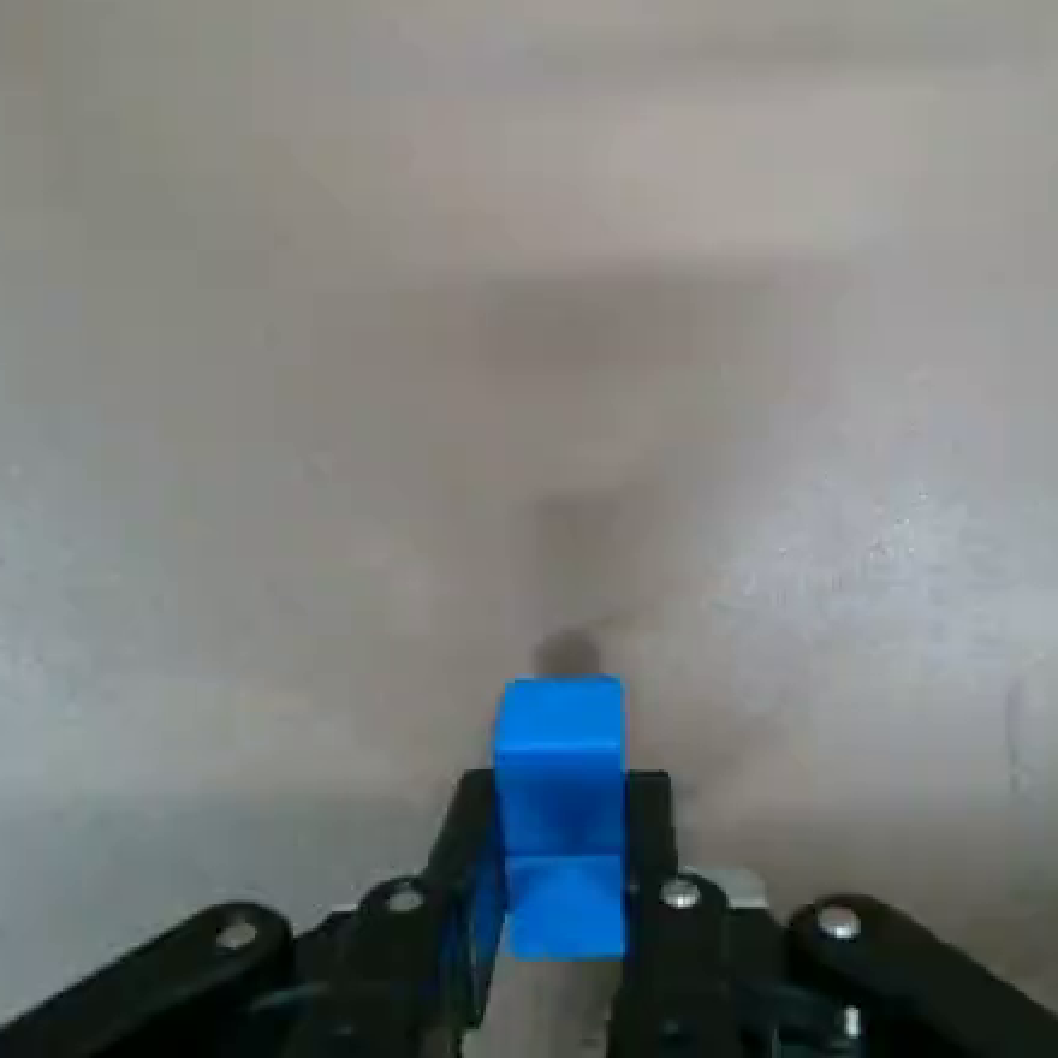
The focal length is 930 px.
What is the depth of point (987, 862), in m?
0.18
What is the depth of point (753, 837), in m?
0.17
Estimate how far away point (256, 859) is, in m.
0.17
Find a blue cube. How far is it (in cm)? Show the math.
Position in the image: (561, 746)
Endpoints: (559, 679), (559, 960)
Apparent size = 960 - 679 = 281 px
Real size ~ 4.2 cm
Distance = focal length * real size / apparent size = 930 * 4.2 / 281 = 13.9 cm
